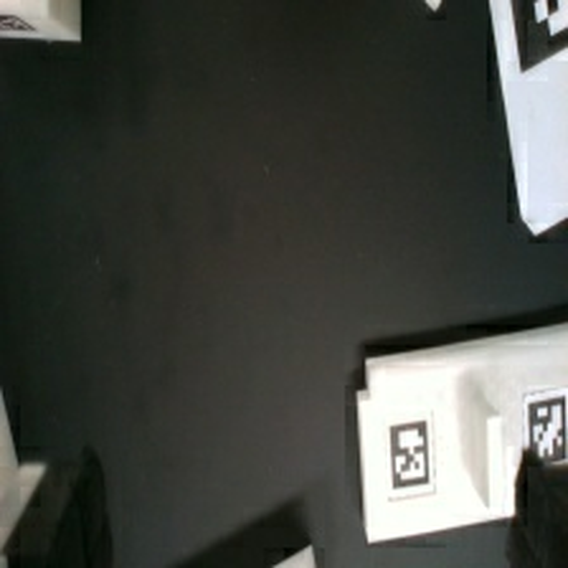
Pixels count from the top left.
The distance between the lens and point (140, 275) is 22.5 centimeters.
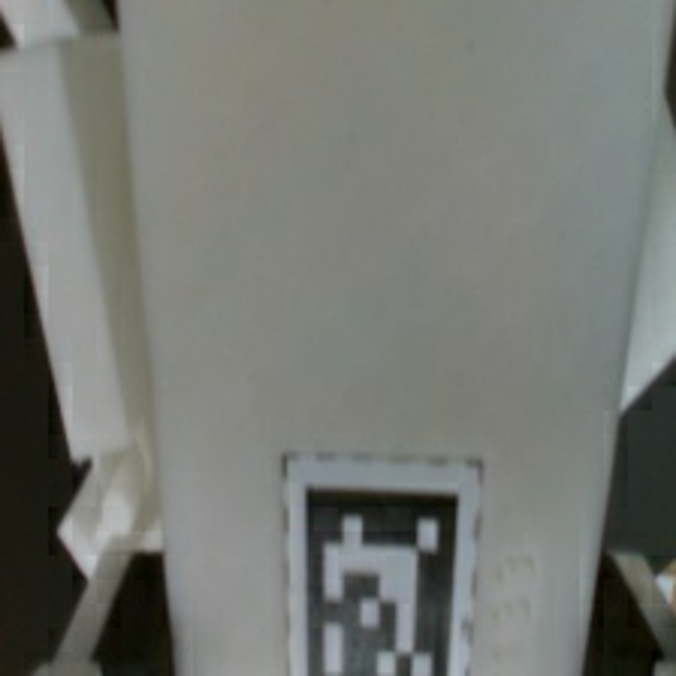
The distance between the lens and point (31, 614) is 25.4 centimeters.
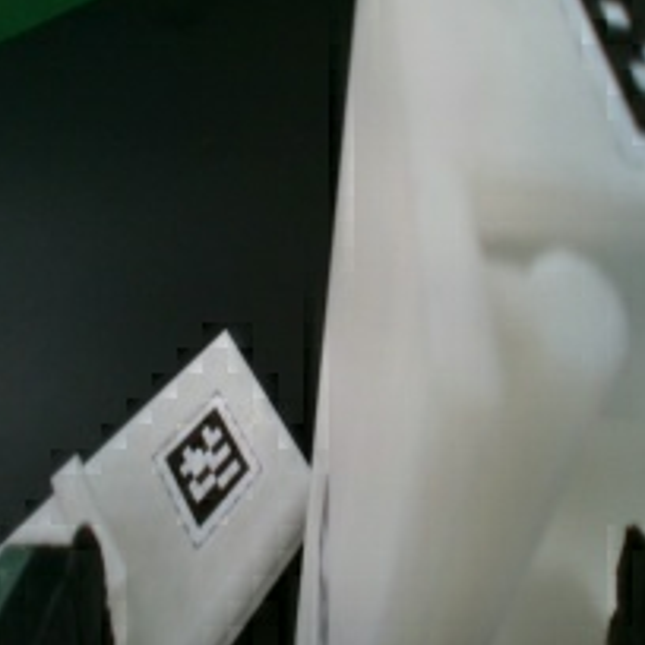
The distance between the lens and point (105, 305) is 20.7 centimeters.
